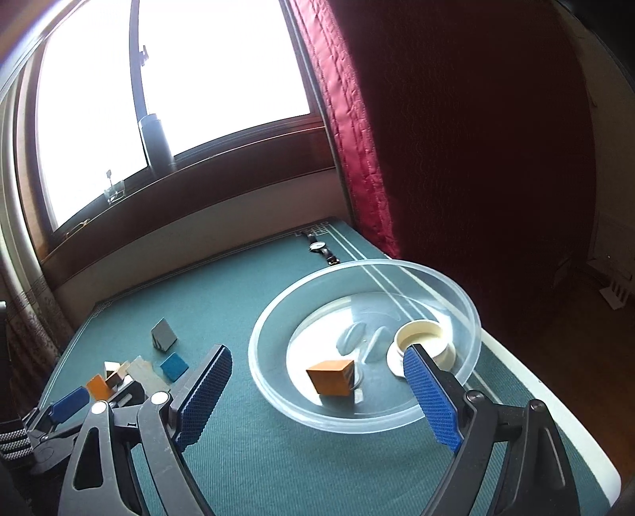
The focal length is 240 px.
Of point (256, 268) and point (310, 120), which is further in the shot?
point (310, 120)

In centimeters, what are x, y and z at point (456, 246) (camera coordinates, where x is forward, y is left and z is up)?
(40.5, -25.7, 6.1)

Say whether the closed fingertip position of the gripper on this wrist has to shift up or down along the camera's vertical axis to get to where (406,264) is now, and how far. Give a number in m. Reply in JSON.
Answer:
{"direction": "up", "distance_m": 0.054}

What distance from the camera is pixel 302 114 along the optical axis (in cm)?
61.7

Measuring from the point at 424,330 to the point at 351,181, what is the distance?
351mm

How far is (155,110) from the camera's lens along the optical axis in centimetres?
46.4

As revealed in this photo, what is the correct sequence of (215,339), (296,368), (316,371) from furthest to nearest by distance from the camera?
1. (215,339)
2. (296,368)
3. (316,371)

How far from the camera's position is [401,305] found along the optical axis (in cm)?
28.1

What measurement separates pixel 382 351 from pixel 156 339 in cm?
30.2

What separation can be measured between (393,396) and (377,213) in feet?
1.05

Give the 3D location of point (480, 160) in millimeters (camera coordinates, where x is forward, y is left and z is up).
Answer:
(341, -300, 219)

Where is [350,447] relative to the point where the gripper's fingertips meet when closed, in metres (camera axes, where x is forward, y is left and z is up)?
(0.026, -0.023, -0.094)

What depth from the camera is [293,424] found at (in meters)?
0.18

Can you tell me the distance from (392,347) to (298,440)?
0.411 ft

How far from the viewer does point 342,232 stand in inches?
20.14

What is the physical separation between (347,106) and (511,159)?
36.8 cm

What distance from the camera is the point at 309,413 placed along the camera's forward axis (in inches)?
6.03

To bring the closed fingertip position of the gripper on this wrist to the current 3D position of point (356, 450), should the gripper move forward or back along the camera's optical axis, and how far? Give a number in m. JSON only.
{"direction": "forward", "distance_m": 0.023}

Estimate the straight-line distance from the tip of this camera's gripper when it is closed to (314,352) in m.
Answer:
0.13

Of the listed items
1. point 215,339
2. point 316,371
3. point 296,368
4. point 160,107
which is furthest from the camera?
point 160,107

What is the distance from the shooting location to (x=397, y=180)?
346 millimetres

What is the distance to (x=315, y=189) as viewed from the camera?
583 millimetres

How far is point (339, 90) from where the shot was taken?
0.34m

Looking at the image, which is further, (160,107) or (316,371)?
(160,107)

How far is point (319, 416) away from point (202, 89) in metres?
0.81

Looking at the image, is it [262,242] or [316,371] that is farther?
[262,242]

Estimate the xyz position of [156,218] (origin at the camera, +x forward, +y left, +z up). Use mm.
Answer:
(502, 407, 151)
